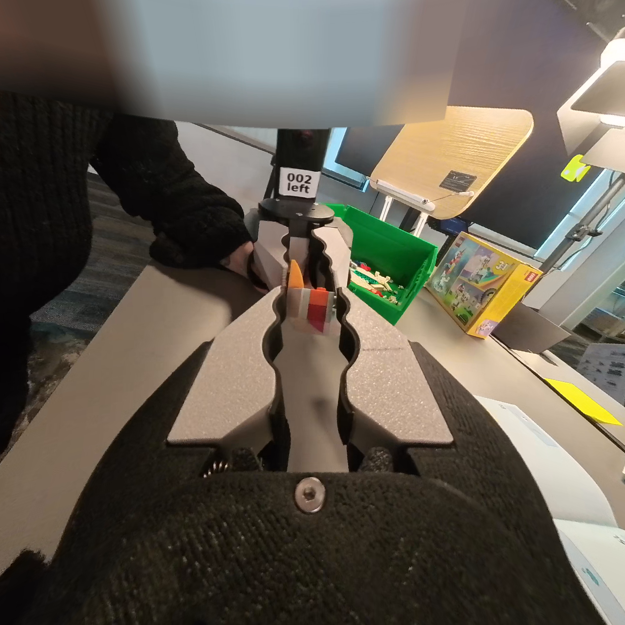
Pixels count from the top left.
Q1. Guess how far the orange slope near column 295, row 274 is from the lens. (in cm)
A1. about 14.8 cm

Q2. Which is nearest the camera out of the point at column 618, row 292 and the yellow lego box near column 480, row 287?
A2. the yellow lego box near column 480, row 287

Q3. For this image, determine the depth of the point at column 260, row 205. (in cm)
A3. about 24.5 cm

Q4. Taking 17 cm as the threshold, is the yellow paper near column 581, row 402 beyond it from the camera?
A4. yes

